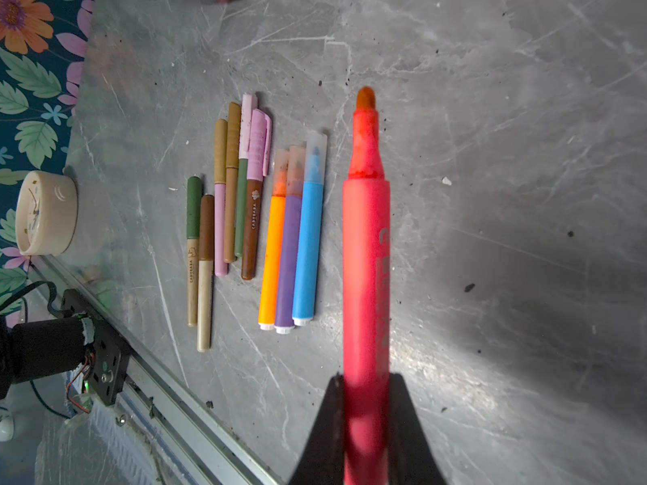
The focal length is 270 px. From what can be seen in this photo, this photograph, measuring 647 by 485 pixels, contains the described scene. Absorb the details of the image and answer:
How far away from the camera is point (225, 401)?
0.264 meters

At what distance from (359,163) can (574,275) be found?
124 millimetres

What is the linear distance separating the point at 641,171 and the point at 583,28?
75mm

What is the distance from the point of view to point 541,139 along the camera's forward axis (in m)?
0.126

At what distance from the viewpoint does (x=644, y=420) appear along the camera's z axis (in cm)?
10.0

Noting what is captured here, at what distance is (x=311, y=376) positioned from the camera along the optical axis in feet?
0.683

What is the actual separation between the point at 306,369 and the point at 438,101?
19.8 cm

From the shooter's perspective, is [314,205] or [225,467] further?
[225,467]

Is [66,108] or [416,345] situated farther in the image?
[66,108]

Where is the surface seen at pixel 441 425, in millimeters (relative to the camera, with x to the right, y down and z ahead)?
(68, 99, 151)

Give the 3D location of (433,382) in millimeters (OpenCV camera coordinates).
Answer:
(65, 77, 155)

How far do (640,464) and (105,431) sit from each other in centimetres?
49.5

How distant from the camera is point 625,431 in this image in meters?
0.104

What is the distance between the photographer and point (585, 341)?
11.3 cm

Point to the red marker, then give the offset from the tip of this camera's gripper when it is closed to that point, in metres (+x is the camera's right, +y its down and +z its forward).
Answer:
[366, 251], offset (-0.001, -0.045, -0.019)

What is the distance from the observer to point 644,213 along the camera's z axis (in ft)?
0.335

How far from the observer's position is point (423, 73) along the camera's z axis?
6.55 inches

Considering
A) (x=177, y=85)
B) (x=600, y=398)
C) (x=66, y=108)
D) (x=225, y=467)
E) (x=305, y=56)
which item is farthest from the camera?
(x=66, y=108)
